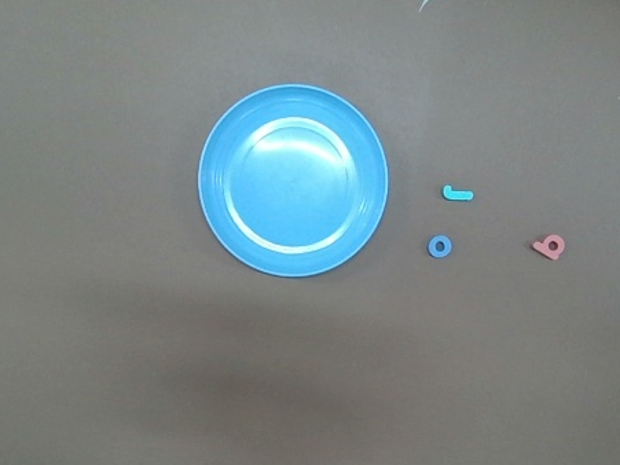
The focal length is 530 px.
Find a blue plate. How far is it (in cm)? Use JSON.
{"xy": [292, 164], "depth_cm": 56.8}
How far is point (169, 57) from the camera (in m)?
0.553
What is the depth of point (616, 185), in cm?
58.1
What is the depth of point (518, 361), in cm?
61.6
